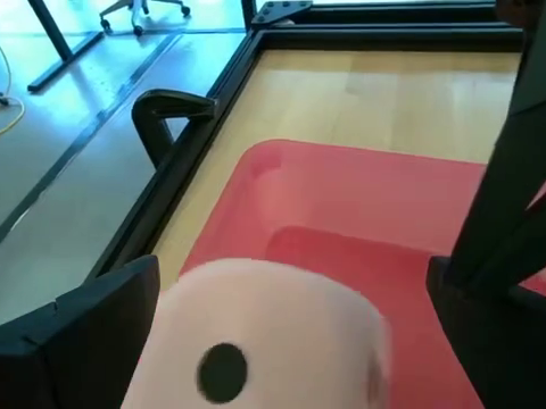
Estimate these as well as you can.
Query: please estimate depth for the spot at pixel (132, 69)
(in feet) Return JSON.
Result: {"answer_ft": 6.3}
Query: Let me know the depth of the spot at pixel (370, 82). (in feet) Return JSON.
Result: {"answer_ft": 1.1}
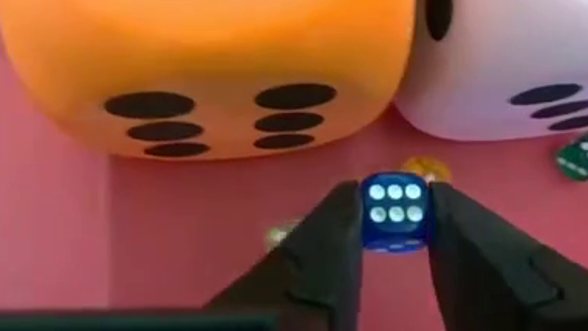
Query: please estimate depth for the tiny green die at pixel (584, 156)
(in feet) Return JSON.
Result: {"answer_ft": 0.5}
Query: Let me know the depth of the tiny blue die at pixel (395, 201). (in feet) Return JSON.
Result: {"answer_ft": 0.3}
